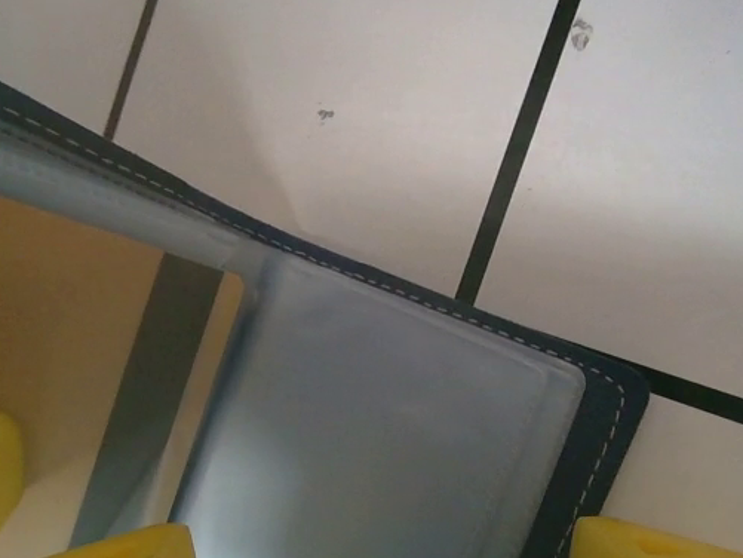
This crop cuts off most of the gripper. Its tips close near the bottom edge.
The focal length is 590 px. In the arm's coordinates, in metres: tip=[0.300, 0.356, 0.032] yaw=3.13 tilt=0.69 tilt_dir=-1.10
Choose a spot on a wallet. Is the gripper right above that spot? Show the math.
Wallet: pixel (404, 448)
Spot straight below the gripper: (381, 552)
Offset right in the picture ≈ 0.000 m
Offset up in the picture ≈ 0.016 m
Picture right, in the arm's axes = (cos(yaw), sin(yaw)) = (cos(3.13), sin(3.13)) = (-1.000, 0.012)
Picture up, in the arm's axes = (-sin(yaw), cos(yaw)) = (-0.012, -1.000)
Move = offset right * picture right + offset up * picture up = 0.000 * (-1.000, 0.012) + 0.016 * (-0.012, -1.000) = (0.000, -0.016) m
Goal = tip + move = (0.300, 0.356) + (0.000, -0.016) = (0.300, 0.340) m
Distance to move = sqrt(0.000^2 + (-0.016)^2) = 0.016 m
Lined up (within 0.02 m)? 0.016 < 0.02, so yes
